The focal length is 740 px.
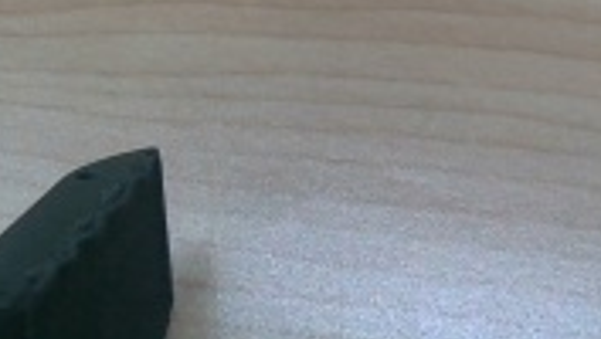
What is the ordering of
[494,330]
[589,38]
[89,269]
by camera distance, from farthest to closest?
1. [589,38]
2. [494,330]
3. [89,269]

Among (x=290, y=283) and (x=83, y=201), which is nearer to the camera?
(x=83, y=201)

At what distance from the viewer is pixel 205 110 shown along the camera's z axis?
124mm

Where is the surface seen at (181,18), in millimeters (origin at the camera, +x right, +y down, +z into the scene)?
(-21, -27, 133)

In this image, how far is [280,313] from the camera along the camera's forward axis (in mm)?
108

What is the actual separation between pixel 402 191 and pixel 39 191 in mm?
56

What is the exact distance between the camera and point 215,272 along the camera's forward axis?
0.111 meters

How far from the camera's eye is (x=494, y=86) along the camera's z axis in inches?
4.77

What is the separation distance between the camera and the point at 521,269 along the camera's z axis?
0.107 m

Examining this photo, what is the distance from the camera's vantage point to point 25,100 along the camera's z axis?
0.419 feet

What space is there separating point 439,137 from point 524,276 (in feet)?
0.085

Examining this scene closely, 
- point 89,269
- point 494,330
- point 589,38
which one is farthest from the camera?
point 589,38

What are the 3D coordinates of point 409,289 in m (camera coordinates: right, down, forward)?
(0.016, 0.018, 0.107)

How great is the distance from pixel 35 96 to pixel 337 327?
2.52 inches

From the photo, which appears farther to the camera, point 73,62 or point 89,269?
point 73,62

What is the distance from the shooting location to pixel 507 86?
0.396 feet

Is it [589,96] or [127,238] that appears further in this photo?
[589,96]

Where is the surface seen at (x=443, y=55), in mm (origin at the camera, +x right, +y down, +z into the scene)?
(25, -20, 125)

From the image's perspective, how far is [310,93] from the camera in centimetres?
12.3

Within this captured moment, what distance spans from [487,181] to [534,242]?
0.040ft

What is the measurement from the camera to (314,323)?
0.106m

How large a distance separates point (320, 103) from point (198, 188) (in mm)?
24

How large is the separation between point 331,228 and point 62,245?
1.95 inches
